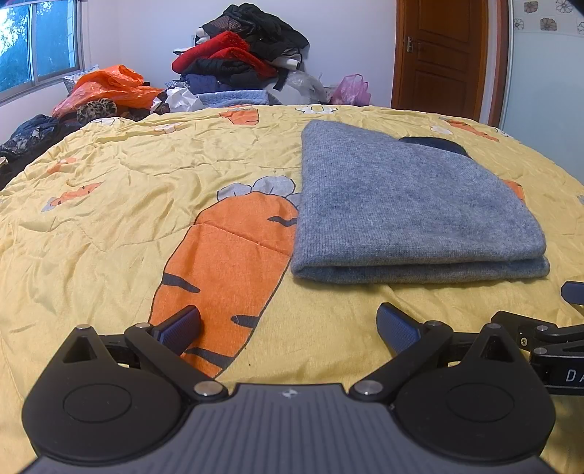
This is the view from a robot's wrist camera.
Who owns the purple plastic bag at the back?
Can't tell from the photo.

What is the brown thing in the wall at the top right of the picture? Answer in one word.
Door

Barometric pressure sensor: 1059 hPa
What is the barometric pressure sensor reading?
The barometric pressure sensor reads 1059 hPa.

At what distance from the camera does the grey knit garment @ x=408, y=204 appear? (Unit: centimeters)
18.3 cm

I'm trying to tell which is farther from the camera, the brown door @ x=442, y=54 or the yellow carrot-print bedspread @ x=145, y=190.
the brown door

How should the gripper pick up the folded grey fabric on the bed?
Pinch it gently by a folded edge, holding all the layers together, and lift slowly so it stays folded.

how far is the spot at pixel x=339, y=337 from the yellow carrot-print bedspread @ x=145, y=190 in real life
(Unit: centimeters)
25.0 cm

